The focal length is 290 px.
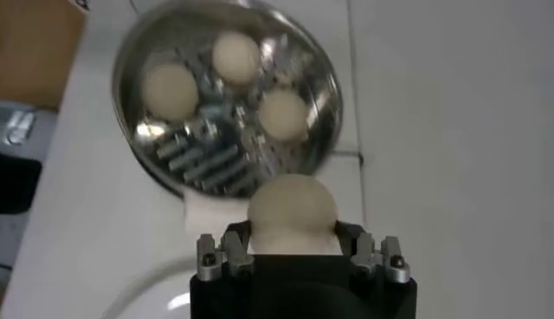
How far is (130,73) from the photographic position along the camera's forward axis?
0.393m

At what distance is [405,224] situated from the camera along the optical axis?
1.713ft

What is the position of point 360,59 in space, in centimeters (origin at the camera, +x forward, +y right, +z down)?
(68.1, 19.5, -25.2)

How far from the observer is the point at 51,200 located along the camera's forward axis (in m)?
0.452

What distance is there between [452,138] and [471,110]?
68 millimetres

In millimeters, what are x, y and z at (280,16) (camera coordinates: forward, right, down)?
(438, 1, -227)

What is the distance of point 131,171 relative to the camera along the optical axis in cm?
50.3

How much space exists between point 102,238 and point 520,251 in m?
0.671

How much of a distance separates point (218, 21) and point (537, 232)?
620mm

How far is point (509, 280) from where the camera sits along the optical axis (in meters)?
0.433

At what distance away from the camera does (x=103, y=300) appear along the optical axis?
43.7cm

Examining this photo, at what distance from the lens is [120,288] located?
449 mm

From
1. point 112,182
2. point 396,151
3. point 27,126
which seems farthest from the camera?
point 27,126

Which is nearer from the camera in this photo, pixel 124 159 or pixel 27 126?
pixel 124 159

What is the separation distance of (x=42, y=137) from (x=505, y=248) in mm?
1258

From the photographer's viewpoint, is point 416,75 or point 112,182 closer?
point 112,182

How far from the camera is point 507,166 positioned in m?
0.500

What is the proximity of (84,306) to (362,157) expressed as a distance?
1.897ft

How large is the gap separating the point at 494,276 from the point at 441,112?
29.4 centimetres

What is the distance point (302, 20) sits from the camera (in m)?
0.730

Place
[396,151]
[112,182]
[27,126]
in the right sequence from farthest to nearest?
[27,126]
[396,151]
[112,182]

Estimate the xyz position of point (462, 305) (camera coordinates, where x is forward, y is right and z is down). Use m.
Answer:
(0.432, 0.281, 0.215)

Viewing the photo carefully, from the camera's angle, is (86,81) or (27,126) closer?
(86,81)
